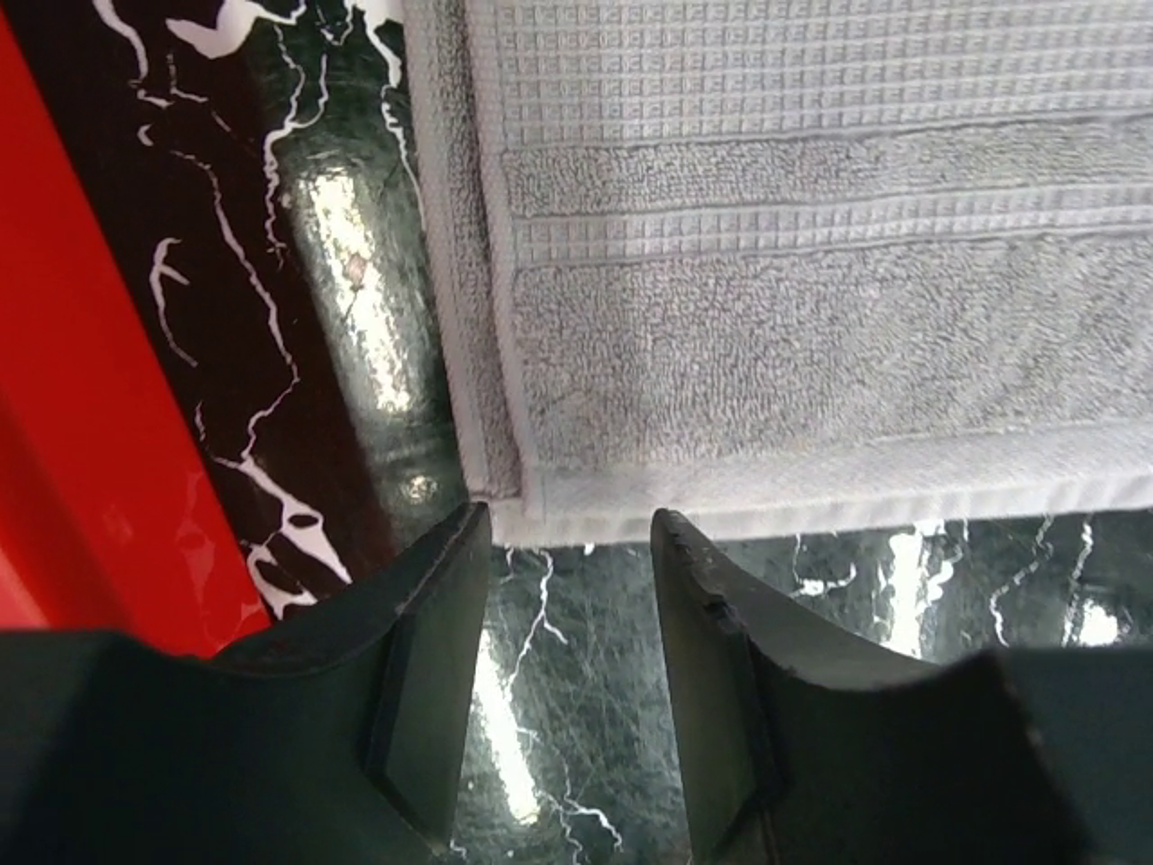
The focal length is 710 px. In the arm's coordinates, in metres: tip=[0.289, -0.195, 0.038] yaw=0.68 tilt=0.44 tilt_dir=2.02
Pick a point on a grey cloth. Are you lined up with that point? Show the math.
Grey cloth: pixel (789, 265)
Spot straight below the gripper: (562, 483)
Error right in the image ≈ 0.048 m
Error up in the image ≈ 0.051 m
Image right, in the arm's axes = (cos(yaw), sin(yaw)) = (cos(0.68), sin(0.68)) = (0.778, 0.629)
Image up, in the arm's axes = (-sin(yaw), cos(yaw)) = (-0.629, 0.778)
Move = error right × image right + error up × image up = 0.048 × (0.778, 0.629) + 0.051 × (-0.629, 0.778) = (0.005, 0.070) m
Goal = tip + move = (0.289, -0.195) + (0.005, 0.070) = (0.294, -0.125) m
Distance to move = √(0.005² + 0.070²) = 0.070 m
Lined up (within 0.02 m)? 0.070 ≥ 0.02, so no
